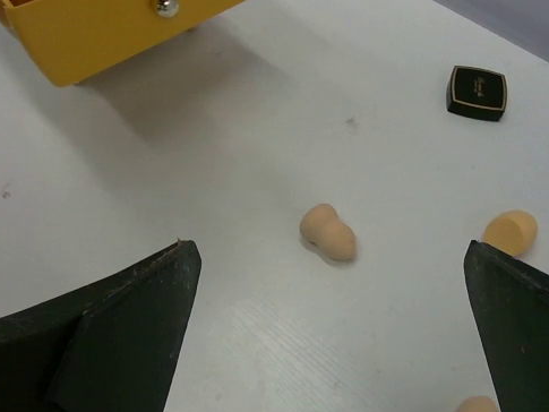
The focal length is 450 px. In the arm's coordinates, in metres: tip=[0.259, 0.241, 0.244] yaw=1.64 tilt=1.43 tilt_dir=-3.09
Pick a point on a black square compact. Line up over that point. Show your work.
Black square compact: pixel (477, 93)
Spot straight below the gripper: (312, 380)
Gap right in the image ~ 0.183 m
Gap up in the image ~ 0.306 m
Image right, in the arm's axes = (cos(yaw), sin(yaw)) = (cos(1.64), sin(1.64)) = (-0.069, 0.998)
Image up, in the arm's axes = (-sin(yaw), cos(yaw)) = (-0.998, -0.069)
Move = gap right * image right + gap up * image up = 0.183 * (-0.069, 0.998) + 0.306 * (-0.998, -0.069) = (-0.318, 0.162) m
Target = tip + move = (0.259, 0.241) + (-0.318, 0.162) = (-0.059, 0.403) m
Length of the move = sqrt((-0.318)**2 + 0.162**2) = 0.357 m
Lined up to begin with (within 0.02 m)? 0.357 >= 0.02, so no
